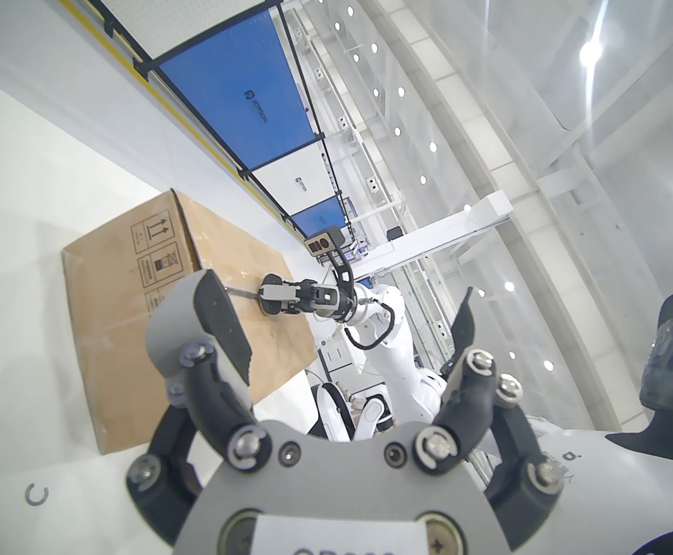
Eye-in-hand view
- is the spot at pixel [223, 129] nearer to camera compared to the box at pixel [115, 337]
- No
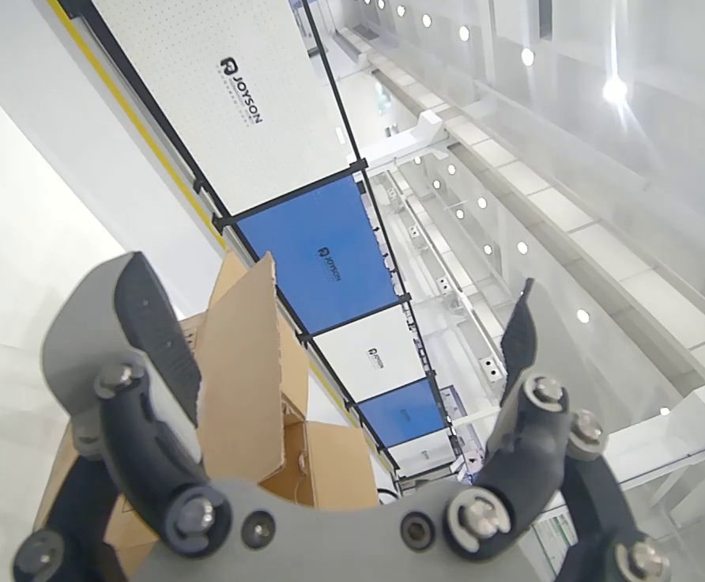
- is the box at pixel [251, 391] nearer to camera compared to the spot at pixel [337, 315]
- Yes
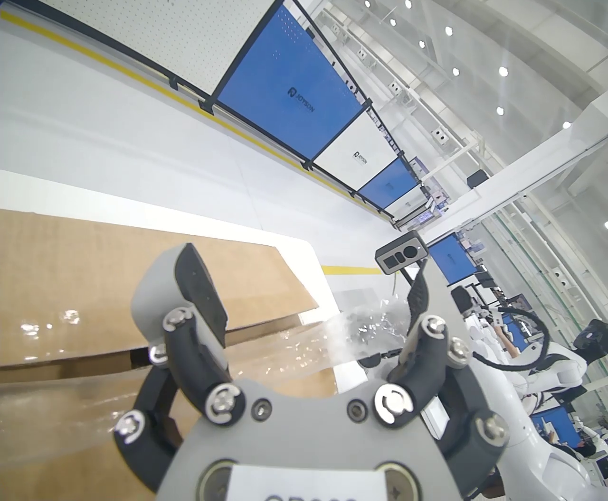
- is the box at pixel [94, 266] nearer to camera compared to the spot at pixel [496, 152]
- Yes
